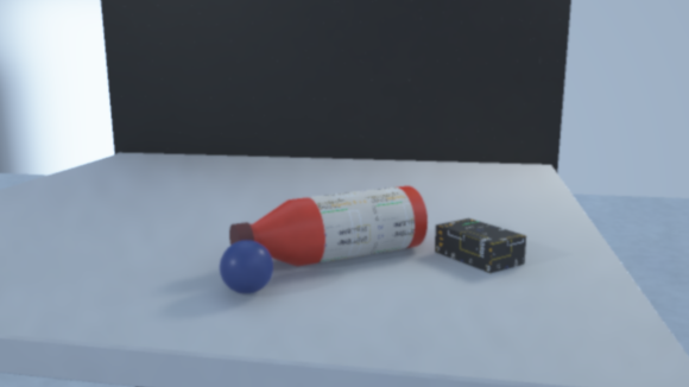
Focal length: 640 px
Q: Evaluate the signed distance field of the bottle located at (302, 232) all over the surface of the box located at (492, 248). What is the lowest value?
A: 0.010 meters
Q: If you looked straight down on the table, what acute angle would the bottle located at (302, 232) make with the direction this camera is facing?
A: 63°
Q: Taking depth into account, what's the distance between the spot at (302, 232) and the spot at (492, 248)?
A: 0.163 meters
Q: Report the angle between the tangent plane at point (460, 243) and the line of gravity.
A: 0°
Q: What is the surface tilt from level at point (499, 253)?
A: 90°
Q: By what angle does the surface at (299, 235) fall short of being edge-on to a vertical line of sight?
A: 10°
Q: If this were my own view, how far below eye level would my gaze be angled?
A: 13°
